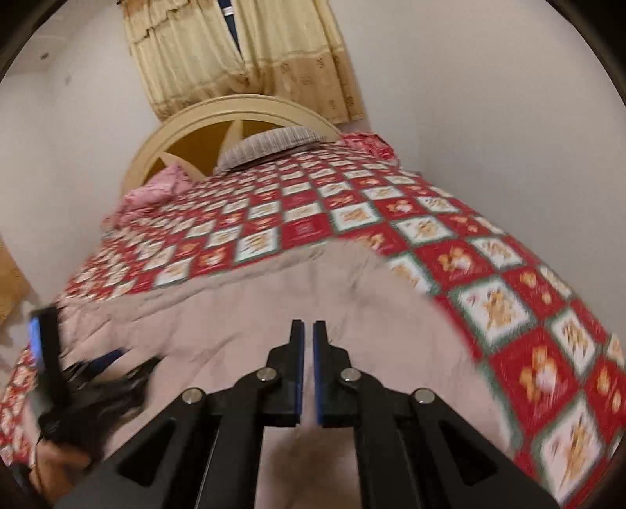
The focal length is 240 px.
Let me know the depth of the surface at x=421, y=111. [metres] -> 1.306 m
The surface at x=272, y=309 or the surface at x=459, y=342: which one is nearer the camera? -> the surface at x=459, y=342
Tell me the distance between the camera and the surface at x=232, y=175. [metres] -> 1.189 m
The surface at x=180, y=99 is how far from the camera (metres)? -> 1.217 m
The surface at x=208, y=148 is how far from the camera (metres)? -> 1.410 m
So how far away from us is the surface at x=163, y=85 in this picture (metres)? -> 1.099 m
